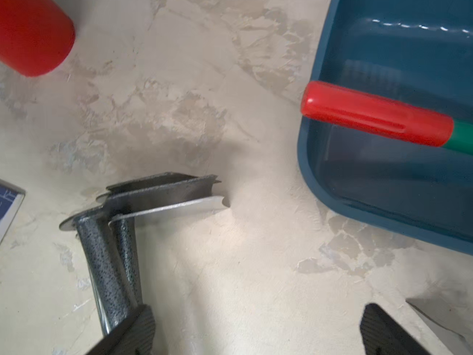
The small hoe located at column 441, row 132 lies roughly 184 millimetres from the fingertips.
